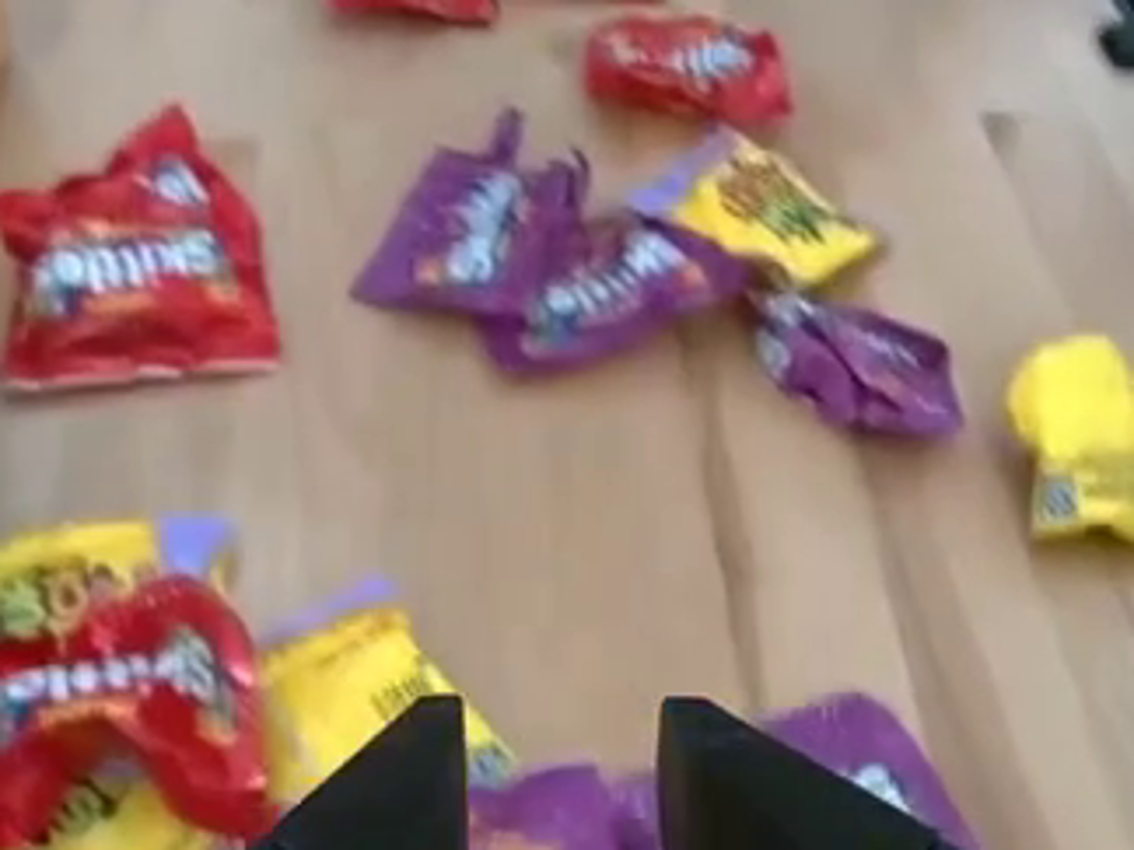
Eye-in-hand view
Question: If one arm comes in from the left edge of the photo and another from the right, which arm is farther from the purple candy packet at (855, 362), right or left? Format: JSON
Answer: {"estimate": "left"}

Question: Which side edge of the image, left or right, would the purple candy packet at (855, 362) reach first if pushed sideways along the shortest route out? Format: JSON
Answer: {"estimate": "right"}

